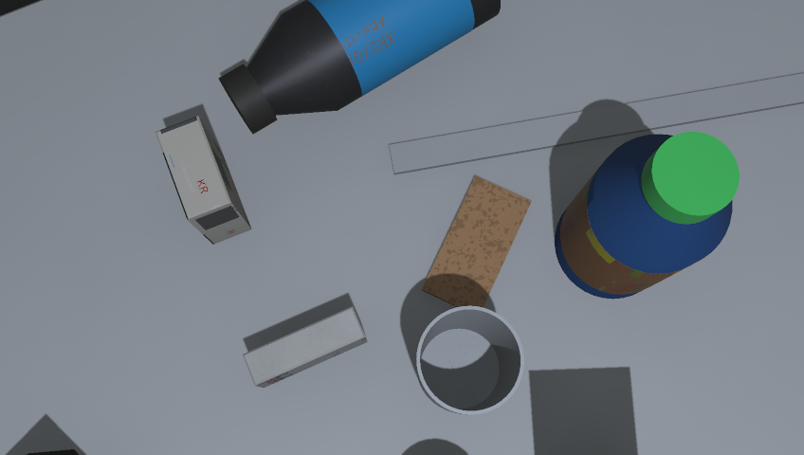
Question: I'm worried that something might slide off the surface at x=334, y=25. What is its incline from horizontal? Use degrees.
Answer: 3°

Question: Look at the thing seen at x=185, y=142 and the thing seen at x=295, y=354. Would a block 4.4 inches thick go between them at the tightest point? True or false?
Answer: False

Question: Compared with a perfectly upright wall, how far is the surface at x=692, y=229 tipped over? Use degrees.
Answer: 29°

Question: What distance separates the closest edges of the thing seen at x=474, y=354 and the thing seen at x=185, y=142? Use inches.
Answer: 3.8 inches

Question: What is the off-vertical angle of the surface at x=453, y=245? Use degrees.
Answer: 90°

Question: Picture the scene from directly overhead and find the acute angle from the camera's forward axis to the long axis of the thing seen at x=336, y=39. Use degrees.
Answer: 56°

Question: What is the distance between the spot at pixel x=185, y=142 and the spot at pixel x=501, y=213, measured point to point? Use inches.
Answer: 5.9 inches

